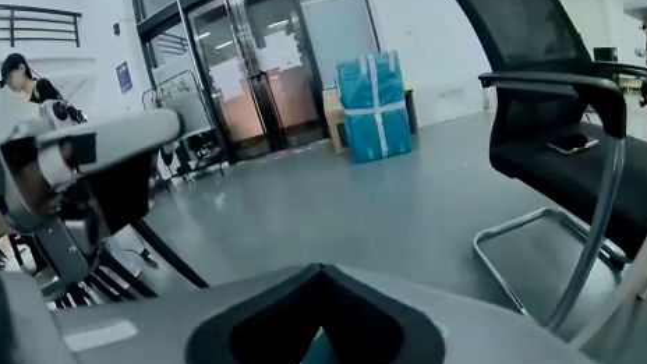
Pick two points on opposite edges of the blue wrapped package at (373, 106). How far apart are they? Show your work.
Real size: about 51.9 cm
Opposite edges: (343, 113), (404, 101)
Size in pixels = sqrt((404 - 343)^2 + (113 - 101)^2) = 62 px
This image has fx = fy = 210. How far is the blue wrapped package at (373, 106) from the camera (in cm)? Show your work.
Depth = focal length * real size / size in pixels = 210 * 51.9 / 62 = 175.8 cm
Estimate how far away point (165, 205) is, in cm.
224.8
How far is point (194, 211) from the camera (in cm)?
183.2
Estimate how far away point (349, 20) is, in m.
2.45
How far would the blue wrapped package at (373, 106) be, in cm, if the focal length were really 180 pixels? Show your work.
Depth = focal length * real size / size in pixels = 180 * 51.9 / 62 = 150.7 cm
